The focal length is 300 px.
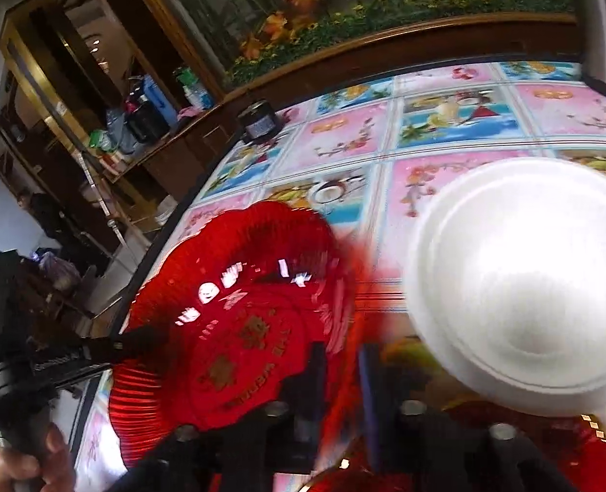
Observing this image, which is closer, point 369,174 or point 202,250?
point 202,250

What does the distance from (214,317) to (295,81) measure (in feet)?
3.72

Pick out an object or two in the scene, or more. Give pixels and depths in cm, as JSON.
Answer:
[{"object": "white foam bowl", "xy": [535, 289], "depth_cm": 12.4}]

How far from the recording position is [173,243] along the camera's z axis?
379 mm

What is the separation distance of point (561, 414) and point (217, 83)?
151.5cm

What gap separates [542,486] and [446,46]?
3.790 ft

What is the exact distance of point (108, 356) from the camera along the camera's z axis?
165mm

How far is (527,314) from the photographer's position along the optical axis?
11.9 cm

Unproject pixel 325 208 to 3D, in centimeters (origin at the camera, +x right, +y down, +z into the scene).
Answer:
(1.9, -3.3, 25.7)

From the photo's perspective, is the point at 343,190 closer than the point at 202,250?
No

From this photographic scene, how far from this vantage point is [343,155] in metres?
0.31

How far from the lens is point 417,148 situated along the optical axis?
0.836 ft

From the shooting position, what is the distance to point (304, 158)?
342 millimetres

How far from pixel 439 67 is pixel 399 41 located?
2.167 feet

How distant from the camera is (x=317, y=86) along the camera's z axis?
1.09 meters

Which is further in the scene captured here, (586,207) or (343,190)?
(343,190)

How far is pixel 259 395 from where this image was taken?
0.17m

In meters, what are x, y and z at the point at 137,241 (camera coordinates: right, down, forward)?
(-1.337, -0.061, 2.140)
